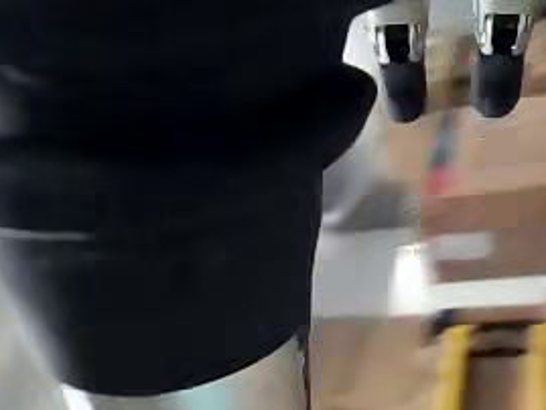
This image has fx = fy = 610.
> How far are the spot at (108, 346) and the spot at (65, 70) from each other (meters)?
0.030 m
> The spot at (151, 331) — depth (meters)?
0.065 m
> How far from the camera would you say the spot at (104, 262) is (meters)?
0.061 m
> Camera distance of the spot at (72, 333) (meters)?
0.066 m
> Please tell me the depth of the spot at (108, 346) as seen from the camera. In meters, please.
0.067 m
